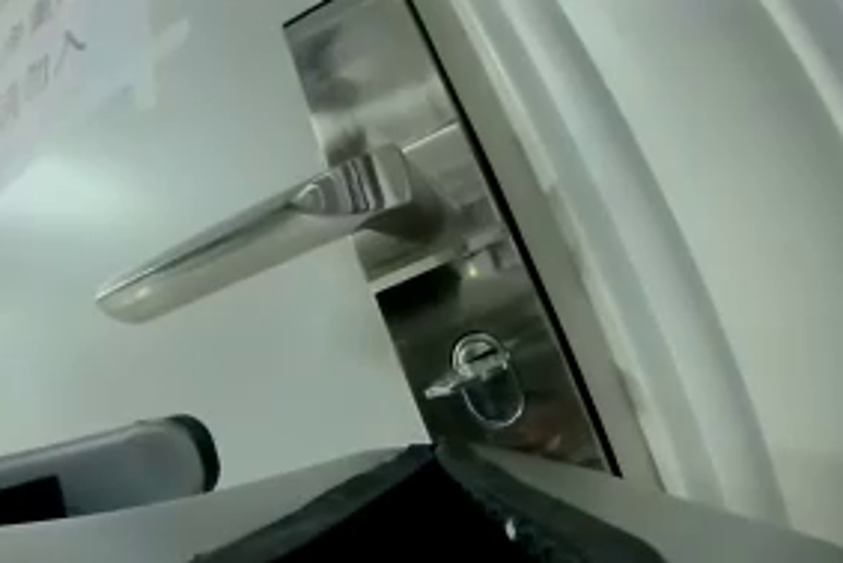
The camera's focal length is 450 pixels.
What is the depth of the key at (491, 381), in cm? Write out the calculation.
Actual span: about 3.1 cm
Edges: (449, 362), (522, 396)
Span in the image = sqrt((522 - 449)^2 + (396 - 362)^2) = 81 px
Distance from the camera = focal length * actual span / span in the image = 450 * 3.1 / 81 = 17.2 cm
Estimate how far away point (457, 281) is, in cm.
17.6
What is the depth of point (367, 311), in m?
0.20
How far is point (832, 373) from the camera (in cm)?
10.8
